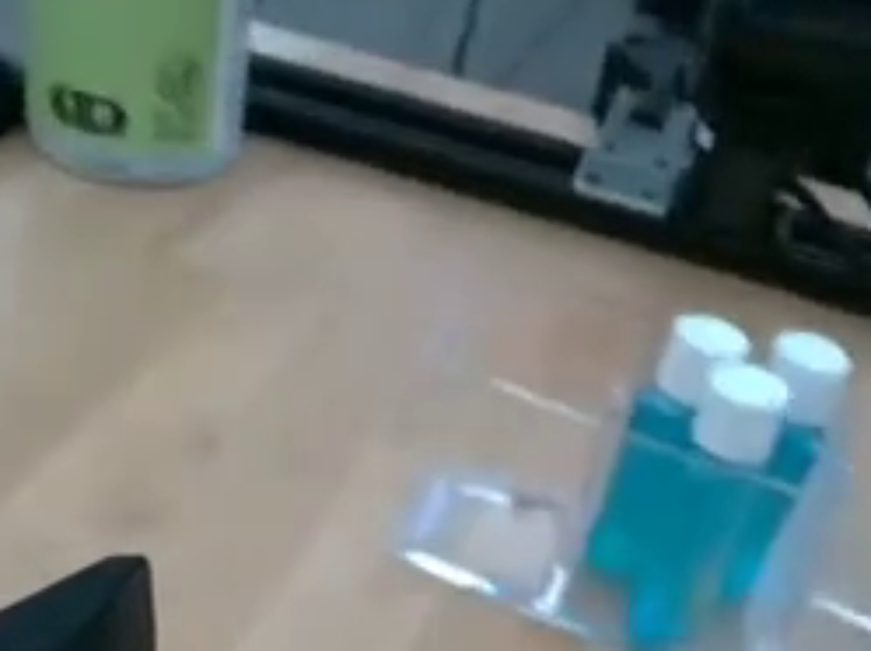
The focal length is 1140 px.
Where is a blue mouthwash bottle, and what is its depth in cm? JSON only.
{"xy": [813, 365], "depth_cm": 32.8}
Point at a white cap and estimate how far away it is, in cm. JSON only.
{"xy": [743, 407], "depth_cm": 30.8}
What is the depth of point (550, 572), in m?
0.38
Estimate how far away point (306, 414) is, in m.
0.42
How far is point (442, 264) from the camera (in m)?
0.54
